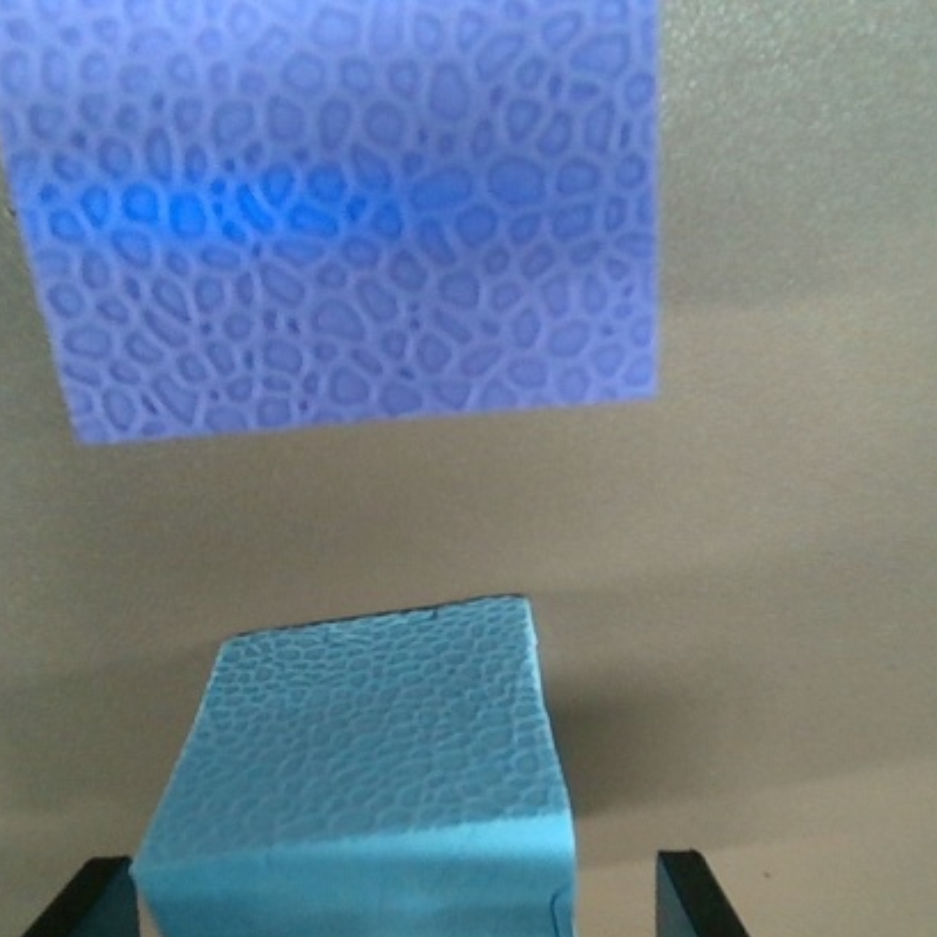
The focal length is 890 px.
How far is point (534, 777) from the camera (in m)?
0.120
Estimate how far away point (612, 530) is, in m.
0.163
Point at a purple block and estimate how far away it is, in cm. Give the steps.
Location: (326, 205)
Endpoints: (19, 222), (656, 222)
Size in pixels = 656 - 19 = 637 px
Actual size: about 5.8 cm
Depth = focal length * actual size / size in pixels = 890 * 5.8 / 637 = 8.1 cm
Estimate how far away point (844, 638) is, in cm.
17.3
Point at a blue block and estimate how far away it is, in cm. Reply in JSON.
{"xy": [381, 894], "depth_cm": 11.6}
